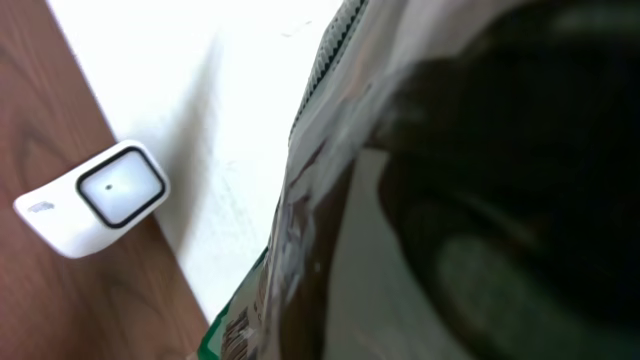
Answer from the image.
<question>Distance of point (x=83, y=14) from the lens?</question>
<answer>404 mm.</answer>
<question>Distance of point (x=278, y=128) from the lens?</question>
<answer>386 mm.</answer>
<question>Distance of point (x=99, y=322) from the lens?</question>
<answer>388 mm.</answer>
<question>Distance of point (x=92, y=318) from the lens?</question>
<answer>382 mm.</answer>
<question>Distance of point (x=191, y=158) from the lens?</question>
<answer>438 mm.</answer>
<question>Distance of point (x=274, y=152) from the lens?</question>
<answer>399 mm.</answer>
